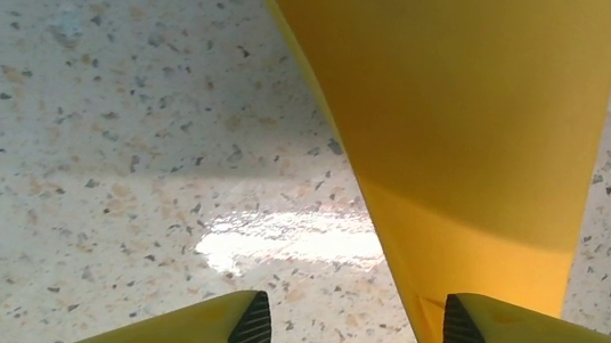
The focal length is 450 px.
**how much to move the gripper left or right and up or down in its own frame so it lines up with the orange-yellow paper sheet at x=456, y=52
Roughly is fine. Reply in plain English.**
Aligning the claw with the orange-yellow paper sheet at x=456, y=52 in the tool frame takes 2 cm to the right and 4 cm up.

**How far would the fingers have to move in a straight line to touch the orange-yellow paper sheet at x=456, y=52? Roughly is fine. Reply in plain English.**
The fingertips are 7 cm from the orange-yellow paper sheet.

